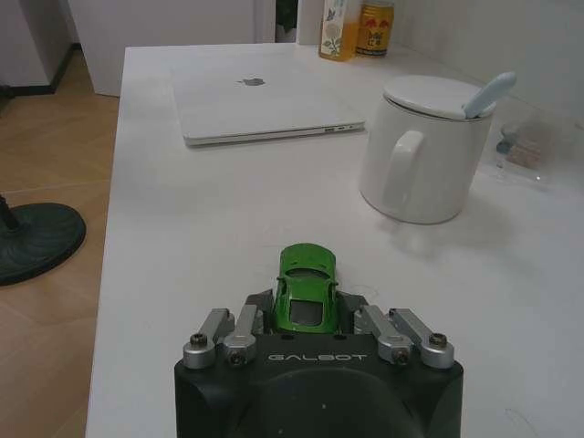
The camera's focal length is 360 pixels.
> distance from camera to pixel (x=164, y=66)?
Relative to the camera, pixel (x=164, y=66) sits at a depth of 22.6 in.
> Does the little green toy car at (x=307, y=282) sit beyond the 20 in mark from the camera?
no
> Estimate the distance between the camera and the white mug at (x=423, y=151).
In camera coordinates, the white mug at (x=423, y=151) has a depth of 9.8 in.
> How far do you reckon pixel (x=164, y=66) is from the white mug at (x=423, y=151)?
From pixel (x=164, y=66) to the white mug at (x=423, y=151) it is 19.1 in.
